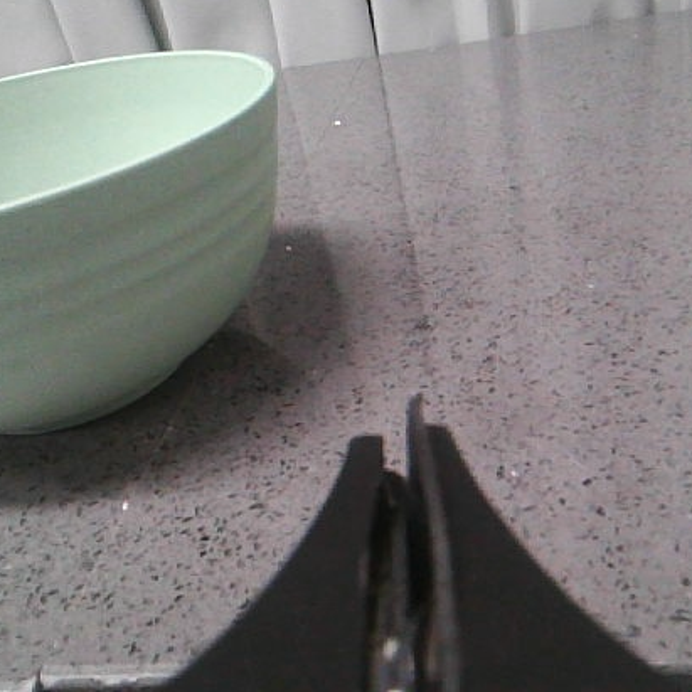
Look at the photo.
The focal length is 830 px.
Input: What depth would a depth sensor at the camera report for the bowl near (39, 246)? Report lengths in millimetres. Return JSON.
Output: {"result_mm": 212}
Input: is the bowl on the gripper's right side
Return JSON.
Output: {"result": false}
